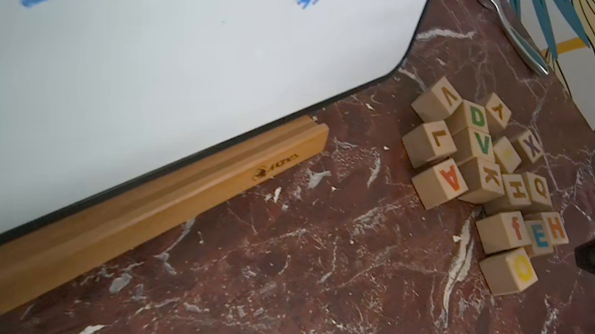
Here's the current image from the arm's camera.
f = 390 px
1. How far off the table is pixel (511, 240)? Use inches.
1.2 inches
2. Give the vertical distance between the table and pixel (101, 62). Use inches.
4.4 inches
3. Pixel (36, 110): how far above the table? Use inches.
4.0 inches
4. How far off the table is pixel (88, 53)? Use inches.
4.6 inches
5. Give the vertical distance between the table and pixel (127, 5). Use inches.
5.1 inches
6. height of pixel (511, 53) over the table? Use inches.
0.0 inches
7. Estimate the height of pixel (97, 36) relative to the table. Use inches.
4.8 inches
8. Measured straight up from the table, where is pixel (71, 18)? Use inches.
5.0 inches
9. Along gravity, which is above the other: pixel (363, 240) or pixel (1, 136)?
Pixel (1, 136)
